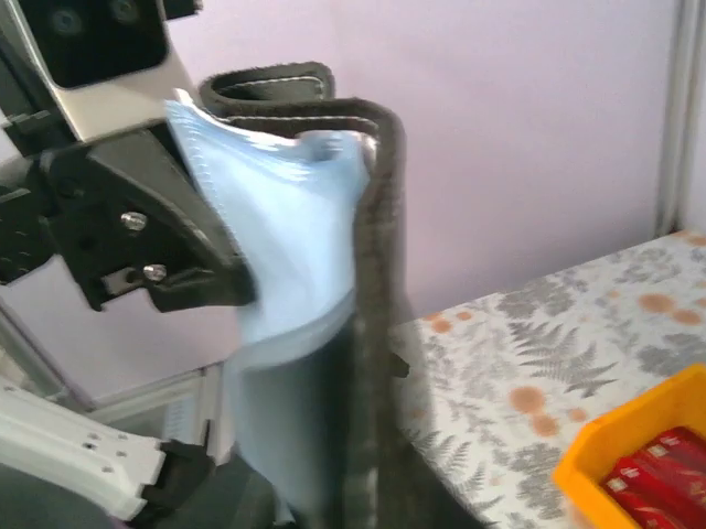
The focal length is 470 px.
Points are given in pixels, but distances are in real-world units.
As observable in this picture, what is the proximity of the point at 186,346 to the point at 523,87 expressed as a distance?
62.9 cm

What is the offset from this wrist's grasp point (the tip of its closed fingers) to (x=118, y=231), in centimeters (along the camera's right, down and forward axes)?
(-8.1, -4.7, 7.1)

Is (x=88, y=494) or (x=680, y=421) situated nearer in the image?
(x=88, y=494)

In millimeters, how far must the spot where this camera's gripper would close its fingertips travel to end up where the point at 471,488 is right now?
486

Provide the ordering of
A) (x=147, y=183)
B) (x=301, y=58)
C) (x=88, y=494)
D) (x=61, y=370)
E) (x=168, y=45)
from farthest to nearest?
(x=61, y=370) → (x=301, y=58) → (x=88, y=494) → (x=168, y=45) → (x=147, y=183)

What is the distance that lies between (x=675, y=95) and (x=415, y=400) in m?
0.56

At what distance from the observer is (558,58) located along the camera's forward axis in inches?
24.84

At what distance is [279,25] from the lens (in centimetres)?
54.4

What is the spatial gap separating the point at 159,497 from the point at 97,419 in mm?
407

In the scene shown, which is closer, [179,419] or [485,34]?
[485,34]

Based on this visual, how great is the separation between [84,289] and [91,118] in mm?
66

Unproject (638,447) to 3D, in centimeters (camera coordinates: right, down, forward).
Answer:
(28.6, 18.5, 48.9)

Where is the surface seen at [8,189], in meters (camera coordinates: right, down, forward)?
(-0.181, -0.040, 0.236)

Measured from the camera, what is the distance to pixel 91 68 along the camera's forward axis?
6.09 inches

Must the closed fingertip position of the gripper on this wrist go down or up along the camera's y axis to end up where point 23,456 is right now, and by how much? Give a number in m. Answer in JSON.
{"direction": "down", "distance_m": 0.131}

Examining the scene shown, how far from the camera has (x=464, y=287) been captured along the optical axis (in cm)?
79.2

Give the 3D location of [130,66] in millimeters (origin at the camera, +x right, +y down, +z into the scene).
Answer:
(-78, -70, 161)

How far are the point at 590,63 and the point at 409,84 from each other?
0.809 ft

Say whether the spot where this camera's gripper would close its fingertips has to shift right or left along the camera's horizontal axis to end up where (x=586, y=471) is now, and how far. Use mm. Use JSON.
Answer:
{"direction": "right", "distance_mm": 231}

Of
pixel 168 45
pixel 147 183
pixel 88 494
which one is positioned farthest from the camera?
pixel 88 494

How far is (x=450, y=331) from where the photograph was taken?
71.7cm

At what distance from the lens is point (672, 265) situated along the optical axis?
28.10 inches

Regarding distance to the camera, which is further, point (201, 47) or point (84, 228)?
point (201, 47)

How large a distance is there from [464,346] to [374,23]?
440mm

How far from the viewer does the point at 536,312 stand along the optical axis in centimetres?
70.5

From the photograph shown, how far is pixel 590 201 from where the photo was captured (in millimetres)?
756

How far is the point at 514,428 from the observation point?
0.56m
